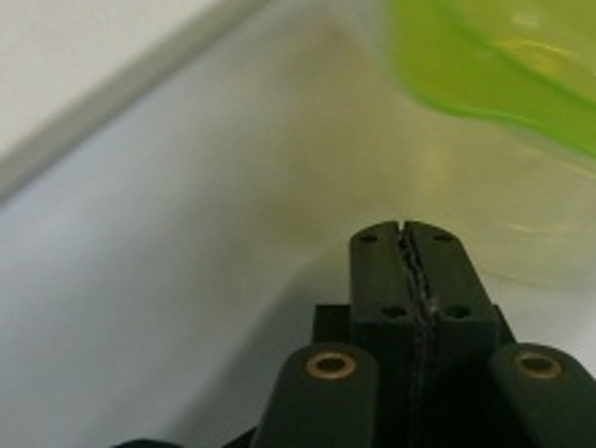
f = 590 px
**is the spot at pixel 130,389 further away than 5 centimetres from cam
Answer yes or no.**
yes

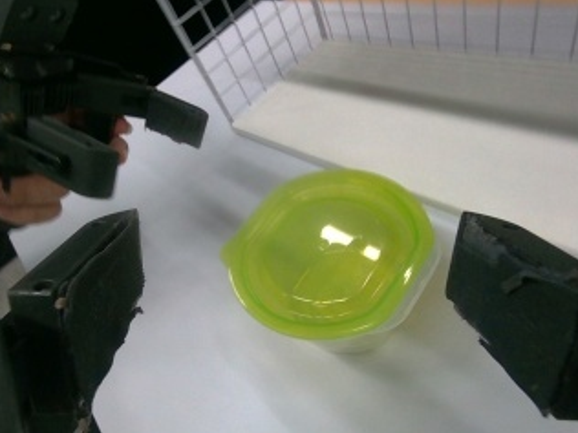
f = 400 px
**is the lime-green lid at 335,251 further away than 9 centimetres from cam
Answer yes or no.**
yes

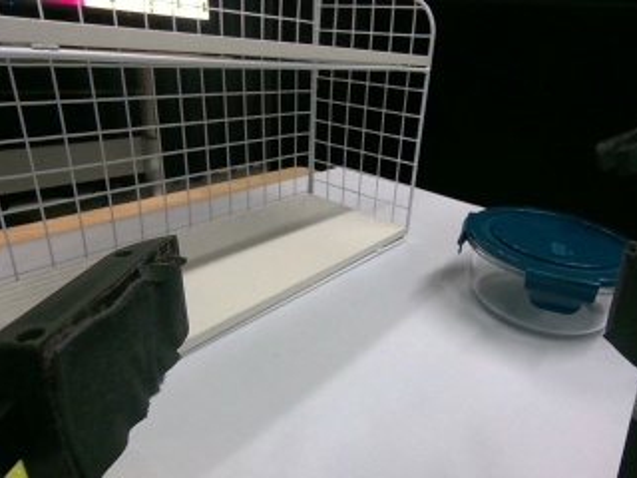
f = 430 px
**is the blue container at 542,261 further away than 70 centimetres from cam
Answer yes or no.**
no

